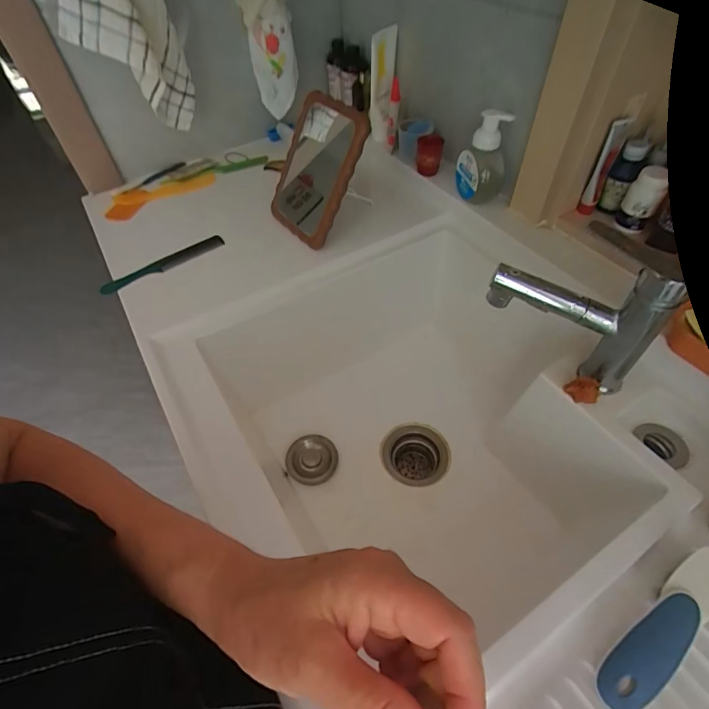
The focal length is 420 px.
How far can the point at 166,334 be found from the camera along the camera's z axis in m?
0.597

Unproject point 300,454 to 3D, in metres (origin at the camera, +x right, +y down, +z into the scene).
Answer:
(-0.088, 0.163, 0.679)

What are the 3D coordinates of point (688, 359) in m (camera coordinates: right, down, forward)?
(0.386, 0.006, 0.482)

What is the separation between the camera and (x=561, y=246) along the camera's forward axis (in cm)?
70.5

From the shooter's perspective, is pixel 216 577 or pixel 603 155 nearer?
pixel 216 577

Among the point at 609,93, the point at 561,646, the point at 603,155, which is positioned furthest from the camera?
the point at 603,155

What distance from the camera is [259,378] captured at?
710 millimetres

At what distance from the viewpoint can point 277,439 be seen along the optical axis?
2.611 ft

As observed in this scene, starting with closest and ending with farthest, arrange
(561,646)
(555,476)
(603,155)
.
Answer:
(561,646) → (603,155) → (555,476)

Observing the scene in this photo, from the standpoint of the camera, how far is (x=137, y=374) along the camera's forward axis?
183.2 cm

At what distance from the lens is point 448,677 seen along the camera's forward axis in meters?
0.160

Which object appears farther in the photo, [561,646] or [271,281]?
[271,281]

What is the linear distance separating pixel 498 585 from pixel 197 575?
0.572 m

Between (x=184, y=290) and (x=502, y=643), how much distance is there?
0.604 m

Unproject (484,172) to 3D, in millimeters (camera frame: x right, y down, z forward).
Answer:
(207, -290, 663)

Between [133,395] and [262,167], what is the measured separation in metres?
1.330

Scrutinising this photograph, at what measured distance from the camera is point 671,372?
495 millimetres

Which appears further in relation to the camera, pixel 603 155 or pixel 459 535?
pixel 459 535

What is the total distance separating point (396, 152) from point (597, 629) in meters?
0.791

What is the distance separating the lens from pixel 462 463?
2.254ft

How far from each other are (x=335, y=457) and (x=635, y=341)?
44.5cm

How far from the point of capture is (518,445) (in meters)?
0.654

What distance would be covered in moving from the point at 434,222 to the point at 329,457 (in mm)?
444
